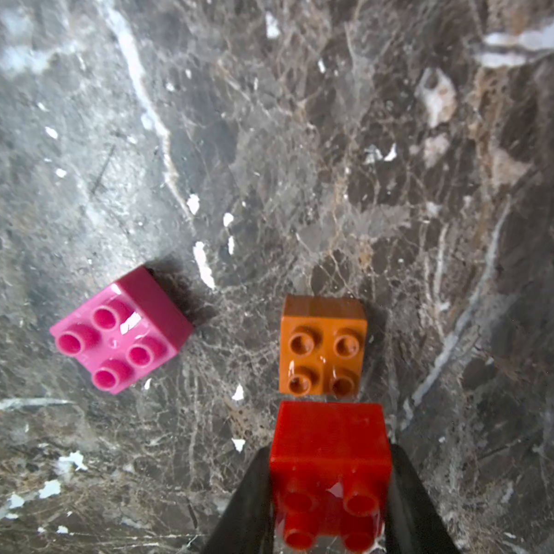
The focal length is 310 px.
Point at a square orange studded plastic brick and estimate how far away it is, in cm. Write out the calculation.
Position in the image: (323, 345)
Endpoints: (280, 345), (364, 348)
Size in pixels = sqrt((364 - 280)**2 + (348 - 345)**2) = 84 px
True size ~ 3.1 cm
Depth = focal length * true size / size in pixels = 310 * 3.1 / 84 = 11.4 cm
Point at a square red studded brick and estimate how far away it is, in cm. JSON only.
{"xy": [328, 431], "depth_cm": 8.7}
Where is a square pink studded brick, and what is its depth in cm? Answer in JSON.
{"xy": [119, 331], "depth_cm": 11.1}
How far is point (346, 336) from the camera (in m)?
0.111
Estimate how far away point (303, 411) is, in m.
0.093
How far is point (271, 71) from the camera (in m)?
0.103
